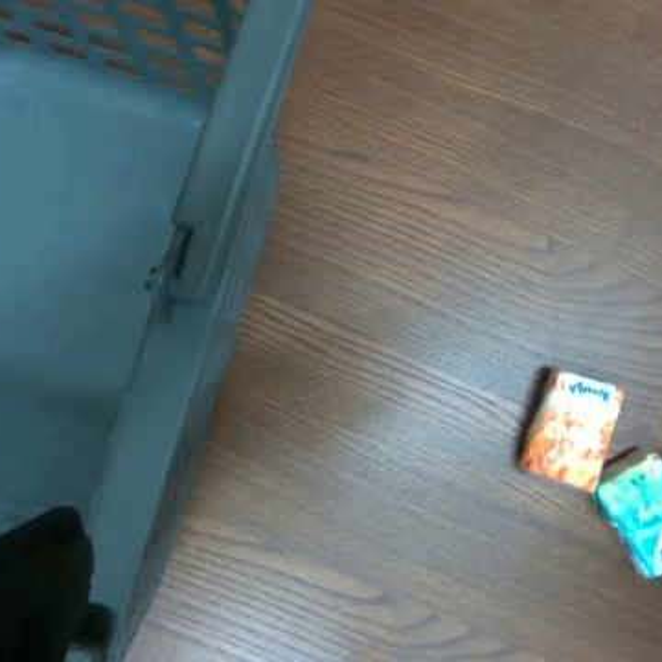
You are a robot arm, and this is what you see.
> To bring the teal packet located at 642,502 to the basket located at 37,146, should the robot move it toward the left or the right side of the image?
Left.
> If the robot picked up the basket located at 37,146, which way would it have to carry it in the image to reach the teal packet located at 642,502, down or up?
Down.
